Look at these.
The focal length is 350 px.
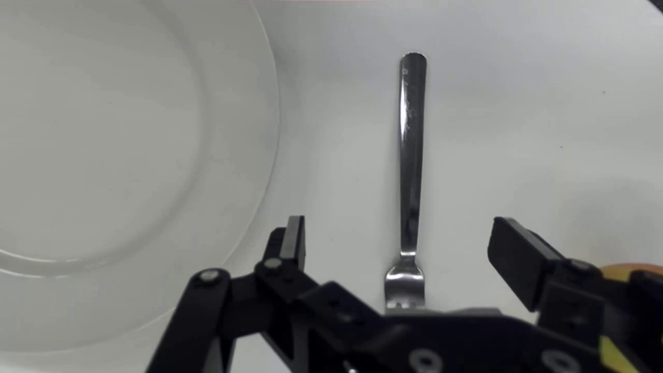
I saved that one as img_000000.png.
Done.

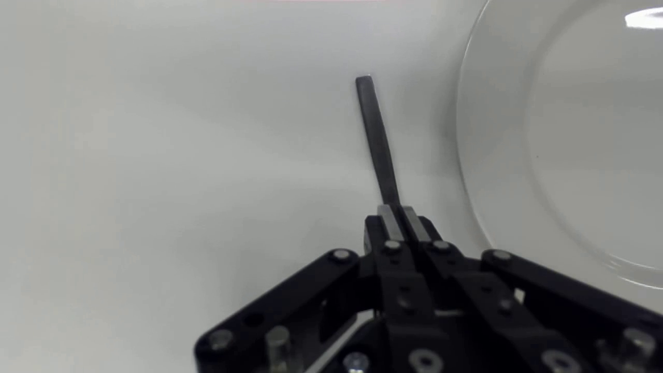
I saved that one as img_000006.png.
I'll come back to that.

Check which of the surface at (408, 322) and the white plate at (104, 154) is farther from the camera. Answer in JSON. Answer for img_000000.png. {"answer": "white plate at (104, 154)"}
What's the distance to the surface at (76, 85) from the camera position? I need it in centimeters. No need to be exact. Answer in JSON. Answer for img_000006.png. {"answer_cm": 22}
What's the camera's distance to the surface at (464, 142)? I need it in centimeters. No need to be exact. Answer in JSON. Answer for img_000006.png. {"answer_cm": 19}
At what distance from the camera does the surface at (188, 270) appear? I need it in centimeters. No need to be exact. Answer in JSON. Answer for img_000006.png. {"answer_cm": 21}
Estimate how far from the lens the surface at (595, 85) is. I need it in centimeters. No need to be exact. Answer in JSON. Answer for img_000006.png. {"answer_cm": 20}
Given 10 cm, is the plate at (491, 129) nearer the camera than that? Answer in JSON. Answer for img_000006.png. {"answer": false}
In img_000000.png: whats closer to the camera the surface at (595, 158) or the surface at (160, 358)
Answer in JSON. {"answer": "surface at (160, 358)"}
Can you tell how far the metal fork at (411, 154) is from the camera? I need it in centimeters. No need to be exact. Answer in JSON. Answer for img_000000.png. {"answer_cm": 22}
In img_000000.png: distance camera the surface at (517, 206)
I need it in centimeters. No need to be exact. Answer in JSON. {"answer_cm": 23}
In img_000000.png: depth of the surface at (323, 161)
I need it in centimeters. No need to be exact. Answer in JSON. {"answer_cm": 22}
